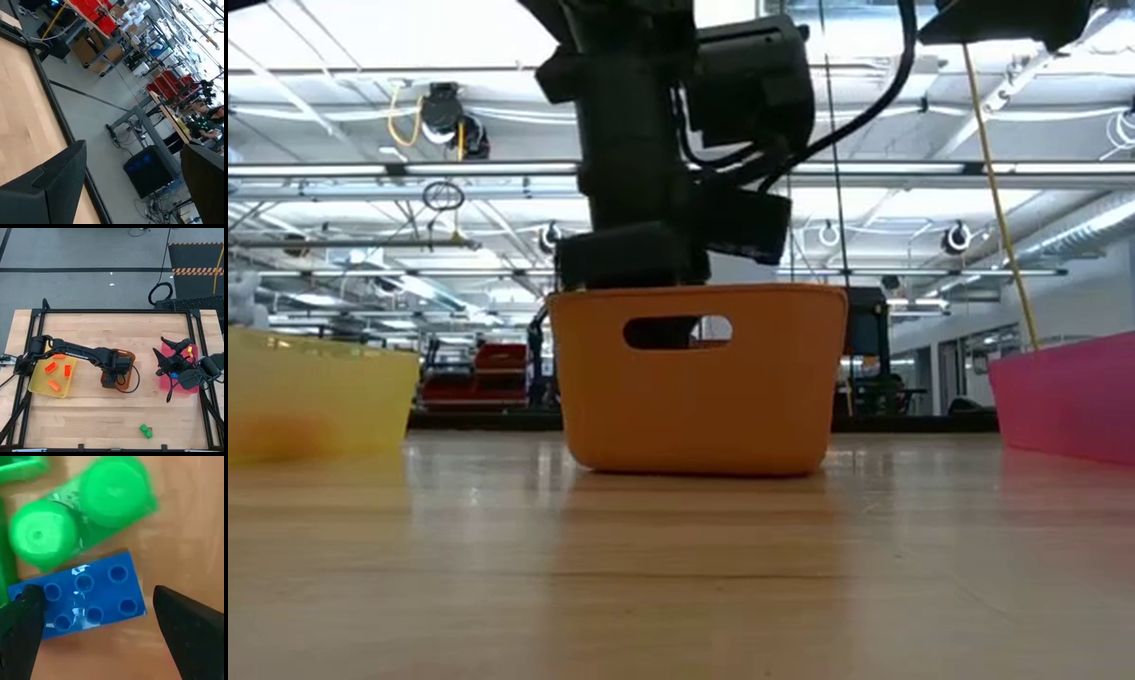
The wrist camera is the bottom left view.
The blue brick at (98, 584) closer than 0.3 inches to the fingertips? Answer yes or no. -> no
